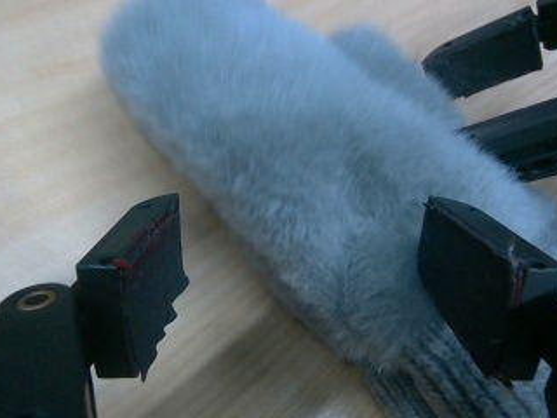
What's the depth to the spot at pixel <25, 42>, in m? approximately 0.183 m
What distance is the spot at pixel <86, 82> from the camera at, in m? approximately 0.178 m
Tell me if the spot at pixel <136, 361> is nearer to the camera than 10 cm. yes
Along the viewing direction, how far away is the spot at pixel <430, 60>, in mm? approximately 162 mm
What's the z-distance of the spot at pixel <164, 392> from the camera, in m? approximately 0.125 m
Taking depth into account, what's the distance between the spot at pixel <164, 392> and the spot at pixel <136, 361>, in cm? approximately 6.5 cm
